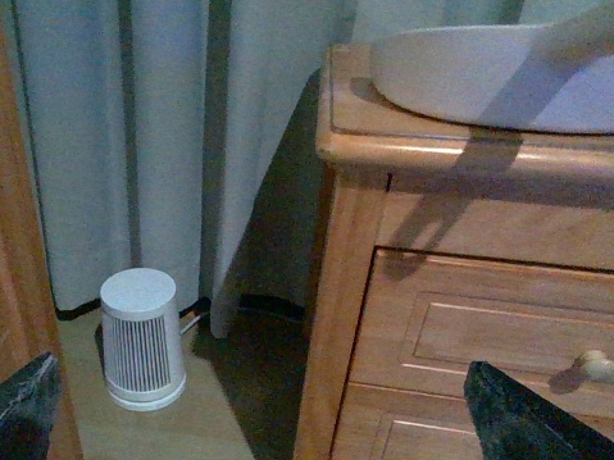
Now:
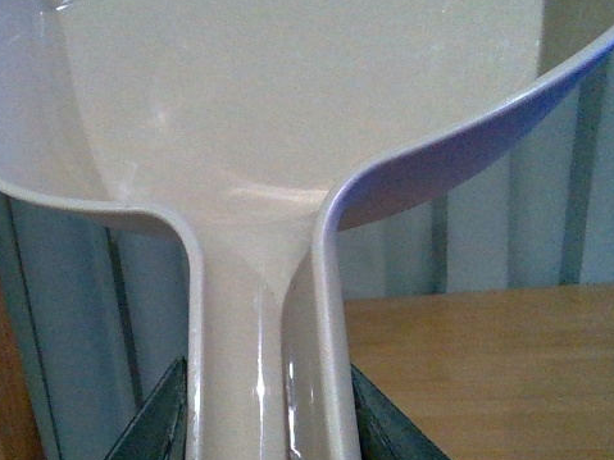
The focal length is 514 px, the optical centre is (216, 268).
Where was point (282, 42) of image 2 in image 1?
out of view
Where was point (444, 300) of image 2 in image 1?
hidden
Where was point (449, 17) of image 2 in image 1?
out of view
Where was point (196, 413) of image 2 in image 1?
moved
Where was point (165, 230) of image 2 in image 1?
out of view
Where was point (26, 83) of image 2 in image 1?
out of view
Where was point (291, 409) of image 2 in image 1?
out of view
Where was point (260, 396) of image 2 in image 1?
out of view
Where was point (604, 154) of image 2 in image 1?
out of view
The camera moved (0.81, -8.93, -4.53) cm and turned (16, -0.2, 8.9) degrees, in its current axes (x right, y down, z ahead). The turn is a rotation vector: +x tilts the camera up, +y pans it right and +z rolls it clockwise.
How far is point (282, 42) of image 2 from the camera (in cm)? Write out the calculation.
Match in image 1: out of view, so can't triangulate
Depth ~ 19.4 cm
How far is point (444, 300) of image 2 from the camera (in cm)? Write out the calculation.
Match in image 1: hidden, so can't triangulate
Depth ~ 78.3 cm
